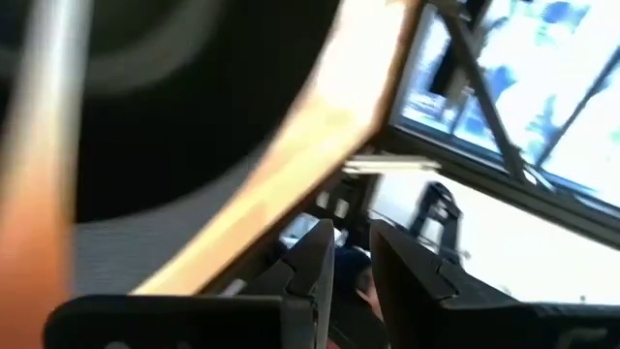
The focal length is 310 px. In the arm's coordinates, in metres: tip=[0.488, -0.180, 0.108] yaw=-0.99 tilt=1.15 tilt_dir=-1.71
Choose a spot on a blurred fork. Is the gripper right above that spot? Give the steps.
Blurred fork: pixel (40, 194)
Going straight down, the gripper lands at: (145, 127)
Offset right in the picture ≈ -0.044 m
Offset up in the picture ≈ 0.008 m (measured in the arm's xy plane; from this camera angle, the point appears below the landing spot)
Picture right, in the arm's axes = (cos(yaw), sin(yaw)) = (cos(-0.99), sin(-0.99)) = (0.549, -0.836)
Picture up, in the arm's axes = (-sin(yaw), cos(yaw)) = (0.836, 0.549)
Move = offset right × picture right + offset up × picture up = -0.044 × (0.549, -0.836) + 0.008 × (0.836, 0.549) = (-0.017, 0.041) m
Target = tip + move = (0.488, -0.180) + (-0.017, 0.041) = (0.471, -0.139) m
Length of the move = √((-0.017)² + 0.041²) = 0.044 m
Lined up (within 0.02 m)? 0.044 ≥ 0.02, so no
